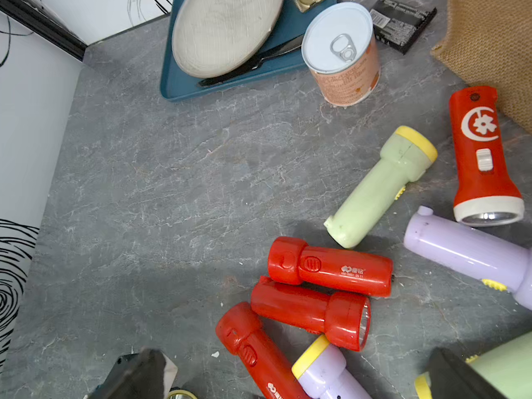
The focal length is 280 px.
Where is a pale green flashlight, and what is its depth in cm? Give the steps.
Pixel: (382, 186)
Opposite edges: (334, 239), (423, 136)
Size in the image = sqrt((423 - 334)^2 + (239 - 136)^2) = 136 px
Real size: about 11.9 cm
Depth = focal length * real size / size in the image = 280 * 11.9 / 136 = 24.5 cm
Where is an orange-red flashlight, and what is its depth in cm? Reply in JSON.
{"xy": [483, 151], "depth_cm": 23.0}
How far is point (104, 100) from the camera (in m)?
0.554
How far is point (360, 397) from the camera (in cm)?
23.5
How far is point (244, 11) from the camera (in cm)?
42.1
